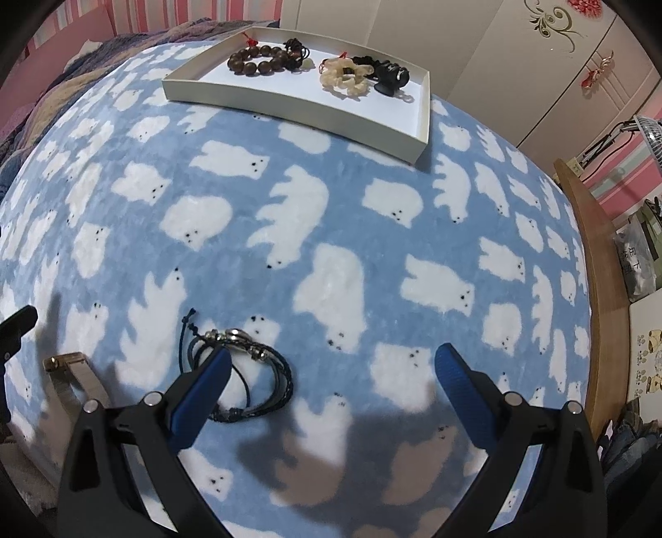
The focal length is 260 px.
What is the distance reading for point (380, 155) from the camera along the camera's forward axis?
24.5 cm

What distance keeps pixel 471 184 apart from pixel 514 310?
15.3 centimetres

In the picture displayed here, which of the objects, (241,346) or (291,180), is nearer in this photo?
(241,346)

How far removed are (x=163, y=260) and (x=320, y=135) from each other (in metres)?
0.192

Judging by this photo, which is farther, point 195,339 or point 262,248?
point 262,248

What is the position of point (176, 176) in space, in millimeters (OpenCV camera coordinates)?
(-144, -88, 193)

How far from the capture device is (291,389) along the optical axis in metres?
0.151

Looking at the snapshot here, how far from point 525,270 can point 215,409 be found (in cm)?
32.9

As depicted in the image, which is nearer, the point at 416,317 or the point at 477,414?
the point at 477,414

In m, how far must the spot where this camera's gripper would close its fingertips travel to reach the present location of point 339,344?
0.047

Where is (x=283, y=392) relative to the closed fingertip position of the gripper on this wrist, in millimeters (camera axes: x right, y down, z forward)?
(-33, 43, 22)

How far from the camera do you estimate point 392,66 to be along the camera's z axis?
26.2 cm

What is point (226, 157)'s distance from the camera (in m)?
0.210

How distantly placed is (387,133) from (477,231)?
13.7 cm

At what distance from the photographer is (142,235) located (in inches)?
6.68

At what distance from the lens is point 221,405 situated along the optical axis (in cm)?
14.3

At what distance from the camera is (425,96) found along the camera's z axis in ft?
0.901

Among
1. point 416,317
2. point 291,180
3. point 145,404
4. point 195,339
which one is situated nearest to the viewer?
point 145,404

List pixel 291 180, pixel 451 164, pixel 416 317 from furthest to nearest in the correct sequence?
pixel 451 164, pixel 291 180, pixel 416 317

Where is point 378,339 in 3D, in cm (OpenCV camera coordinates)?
(3.4, 5.0, 18.0)

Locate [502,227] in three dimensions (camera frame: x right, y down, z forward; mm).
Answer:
(199, -52, 246)

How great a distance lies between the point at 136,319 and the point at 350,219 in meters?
0.191

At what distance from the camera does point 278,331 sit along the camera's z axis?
16.9cm

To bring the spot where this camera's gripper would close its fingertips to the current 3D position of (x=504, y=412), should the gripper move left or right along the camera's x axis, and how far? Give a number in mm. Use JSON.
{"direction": "right", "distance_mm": 55}

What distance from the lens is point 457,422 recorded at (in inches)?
6.56

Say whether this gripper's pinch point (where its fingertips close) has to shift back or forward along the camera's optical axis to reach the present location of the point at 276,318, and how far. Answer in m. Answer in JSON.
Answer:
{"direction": "forward", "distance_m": 0.042}
